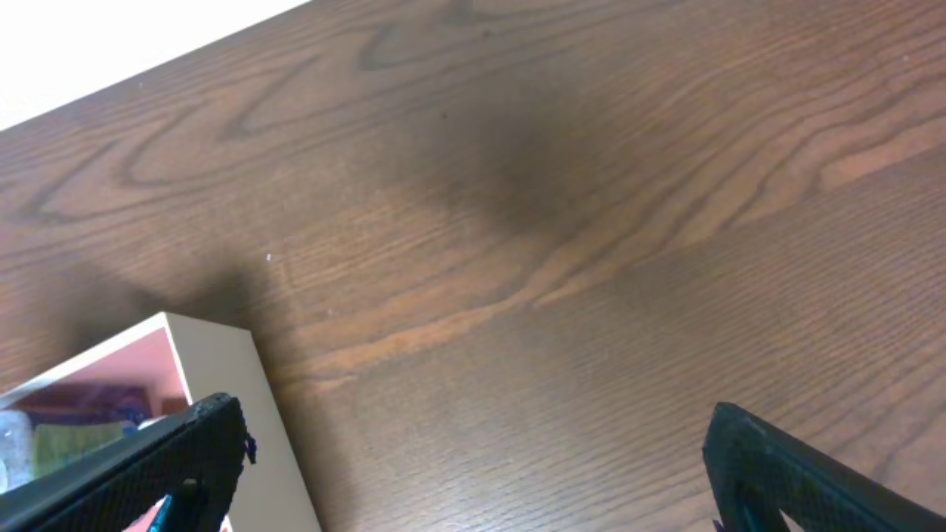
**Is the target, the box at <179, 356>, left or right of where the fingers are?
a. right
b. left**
b

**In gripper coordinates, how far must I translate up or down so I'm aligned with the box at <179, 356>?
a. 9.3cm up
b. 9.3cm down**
b

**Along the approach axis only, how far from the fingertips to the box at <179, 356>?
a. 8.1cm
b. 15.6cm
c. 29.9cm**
b

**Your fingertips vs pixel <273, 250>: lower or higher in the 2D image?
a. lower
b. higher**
a

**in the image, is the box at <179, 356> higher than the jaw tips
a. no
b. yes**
b

